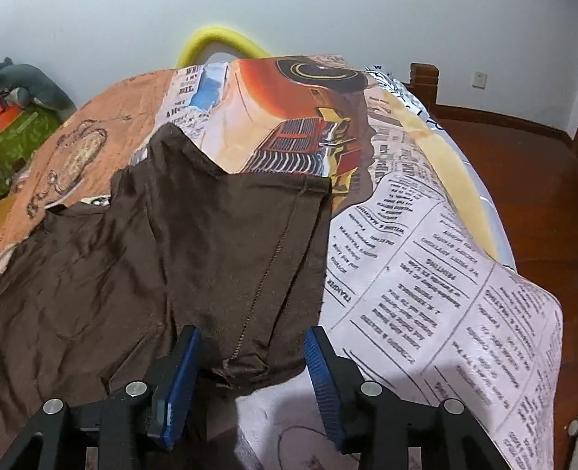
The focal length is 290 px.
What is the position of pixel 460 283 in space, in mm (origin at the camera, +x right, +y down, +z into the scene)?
(79, 19, 112)

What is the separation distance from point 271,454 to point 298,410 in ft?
0.072

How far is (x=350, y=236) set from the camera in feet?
0.505

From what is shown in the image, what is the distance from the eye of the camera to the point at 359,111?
36.1cm

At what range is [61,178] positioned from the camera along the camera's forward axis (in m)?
0.390

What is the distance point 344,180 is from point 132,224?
15.3 cm

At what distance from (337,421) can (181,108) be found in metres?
0.447

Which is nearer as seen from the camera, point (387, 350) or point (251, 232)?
point (387, 350)

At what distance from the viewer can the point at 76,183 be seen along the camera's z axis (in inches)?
13.79

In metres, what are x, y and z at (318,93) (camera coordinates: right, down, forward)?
(0.049, -0.208, 0.387)

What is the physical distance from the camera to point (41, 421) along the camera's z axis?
41mm

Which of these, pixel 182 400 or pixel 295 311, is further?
pixel 295 311

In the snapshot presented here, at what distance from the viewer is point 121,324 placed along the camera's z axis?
126 mm

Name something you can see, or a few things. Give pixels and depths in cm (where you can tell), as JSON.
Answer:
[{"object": "curved yellow padded bed rail", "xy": [219, 39], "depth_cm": 100.9}, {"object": "cluttered green patterned box", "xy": [14, 152]}]

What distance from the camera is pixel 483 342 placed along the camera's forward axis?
0.095m

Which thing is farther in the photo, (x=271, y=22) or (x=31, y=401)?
(x=271, y=22)

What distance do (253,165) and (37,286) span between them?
7.83 inches

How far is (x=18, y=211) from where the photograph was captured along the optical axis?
1.278ft
